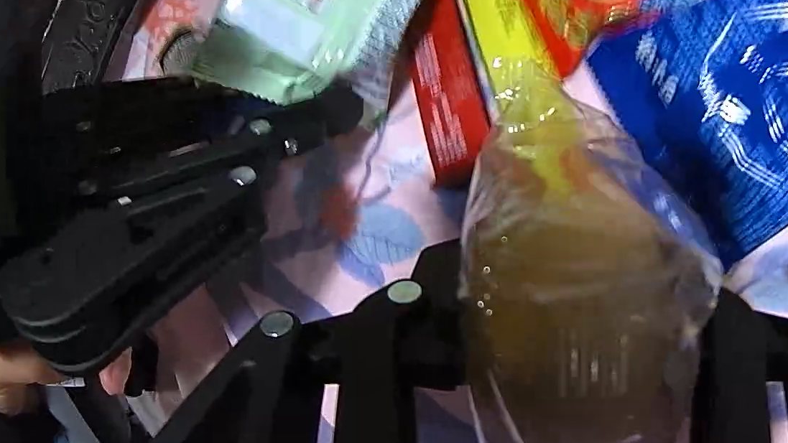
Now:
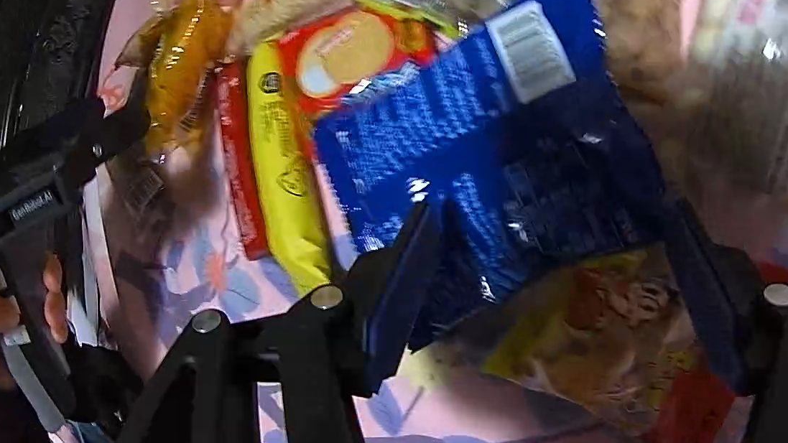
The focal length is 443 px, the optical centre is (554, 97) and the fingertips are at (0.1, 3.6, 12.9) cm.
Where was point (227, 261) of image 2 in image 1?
[366, 196]
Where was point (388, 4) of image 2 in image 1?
out of view
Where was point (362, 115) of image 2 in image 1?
[680, 14]
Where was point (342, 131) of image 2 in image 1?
[649, 31]
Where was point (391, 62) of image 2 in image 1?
out of view
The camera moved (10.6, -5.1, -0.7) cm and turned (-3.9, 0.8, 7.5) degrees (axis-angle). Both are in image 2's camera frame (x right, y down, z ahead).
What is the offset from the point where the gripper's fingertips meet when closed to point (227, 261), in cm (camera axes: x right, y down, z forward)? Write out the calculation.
In image 1: (366, 196)
Lens distortion: too large to triangulate
Depth ≈ 18.6 cm
Right of the camera ≈ -18.5 cm
Down from the camera ≈ 9.3 cm
Offset = (right, down, depth) - fingertips = (-18.5, 9.3, 18.6) - (0.1, 3.6, 12.9) = (-18.6, 5.7, 5.7) cm
Would the fingertips close on that exact spot? no
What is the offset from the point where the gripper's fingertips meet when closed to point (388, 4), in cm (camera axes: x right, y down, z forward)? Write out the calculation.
In image 1: out of view, so can't triangulate
Depth ≈ 17.5 cm
Right of the camera ≈ -7.0 cm
Down from the camera ≈ -3.9 cm
Offset = (right, down, depth) - fingertips = (-7.0, -3.9, 17.5) - (0.1, 3.6, 12.9) = (-7.1, -7.5, 4.6) cm
Would the fingertips close on that exact spot? no
